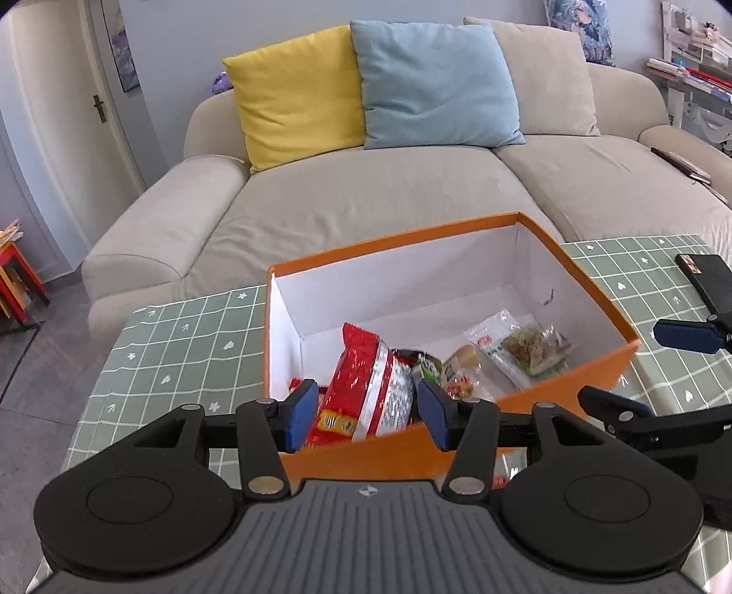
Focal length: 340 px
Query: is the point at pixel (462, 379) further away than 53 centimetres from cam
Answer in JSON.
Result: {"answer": false}
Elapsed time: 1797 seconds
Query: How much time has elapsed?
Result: 1797 seconds
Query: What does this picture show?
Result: A black robotic gripper is in front of an open box holding several packets, on a table with a sofa behind it.
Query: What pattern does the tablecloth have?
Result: White grid lines on green
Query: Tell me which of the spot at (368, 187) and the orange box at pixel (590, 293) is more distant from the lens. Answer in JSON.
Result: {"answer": "spot at (368, 187)"}
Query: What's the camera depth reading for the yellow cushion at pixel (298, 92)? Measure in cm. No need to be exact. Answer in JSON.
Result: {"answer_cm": 81}
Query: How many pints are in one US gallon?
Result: 8 pints
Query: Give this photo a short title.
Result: Box of packets by a sofa
